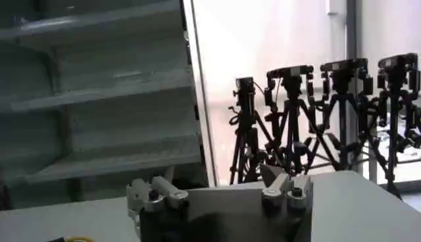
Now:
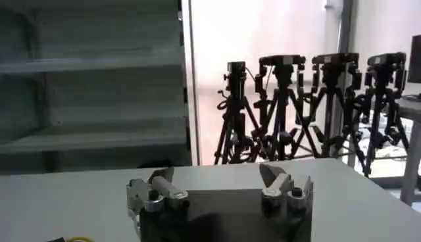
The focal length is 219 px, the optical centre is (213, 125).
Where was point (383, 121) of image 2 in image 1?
[402, 125]
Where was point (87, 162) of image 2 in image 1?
[107, 185]
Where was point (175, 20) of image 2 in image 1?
[181, 42]
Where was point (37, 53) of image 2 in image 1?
[58, 87]
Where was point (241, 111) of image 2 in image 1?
[252, 126]
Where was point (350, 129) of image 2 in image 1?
[367, 134]
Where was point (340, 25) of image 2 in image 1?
[346, 31]
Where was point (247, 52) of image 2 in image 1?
[254, 67]
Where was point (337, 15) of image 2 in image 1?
[342, 21]
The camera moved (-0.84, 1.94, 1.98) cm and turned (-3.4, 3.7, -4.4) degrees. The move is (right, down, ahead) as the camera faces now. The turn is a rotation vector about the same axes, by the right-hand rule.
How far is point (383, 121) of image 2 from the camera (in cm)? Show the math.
Match in image 1: (402, 125)
Lens distortion: small
Corrected for the turn = (402, 125) rotated by (3.4, -3.7, 4.4) degrees = (379, 126)
Parallax in y = 126 - 121 = 5 px, too small to triangulate
Depth: about 117.6 cm
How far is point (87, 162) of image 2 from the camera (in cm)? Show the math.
Match in image 1: (107, 185)
Lens distortion: small
Corrected for the turn = (107, 185) rotated by (3.4, -3.7, 4.4) degrees = (87, 164)
Parallax in y = 164 - 162 = 2 px, too small to triangulate
Depth: about 139.2 cm
